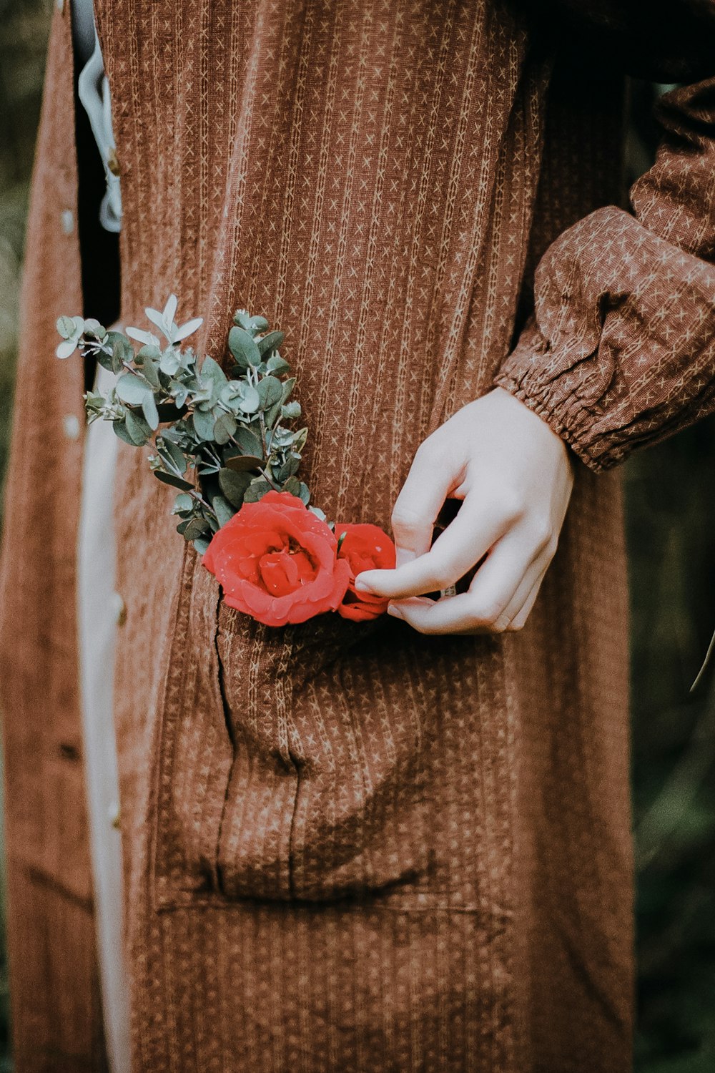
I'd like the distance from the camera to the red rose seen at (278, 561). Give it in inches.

18.9

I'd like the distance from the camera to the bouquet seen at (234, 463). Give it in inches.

19.7

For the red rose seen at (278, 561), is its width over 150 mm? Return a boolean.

false

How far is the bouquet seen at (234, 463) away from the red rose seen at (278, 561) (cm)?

5.8

